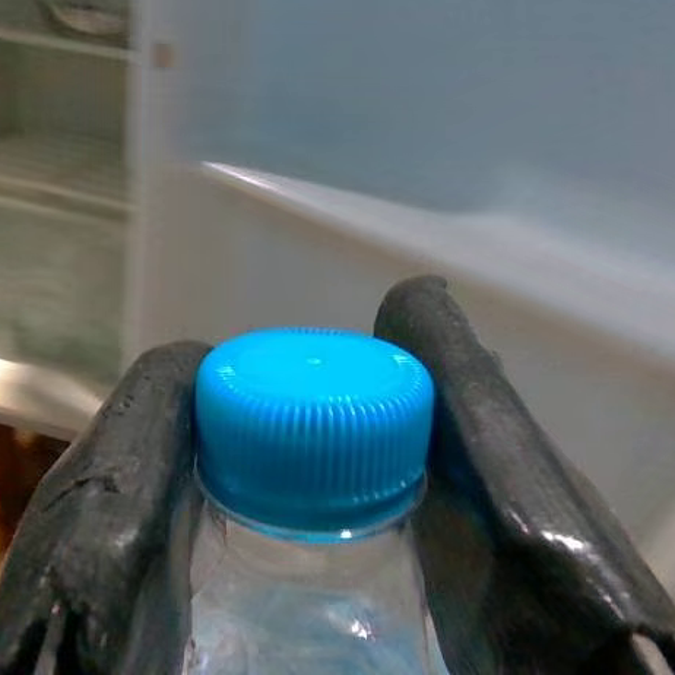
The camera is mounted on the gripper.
Quick one: is the blue cap under 38 millimeters wide?
=> Yep.
Do you think the fridge or the blue cap is closer to the camera?
=> The blue cap.
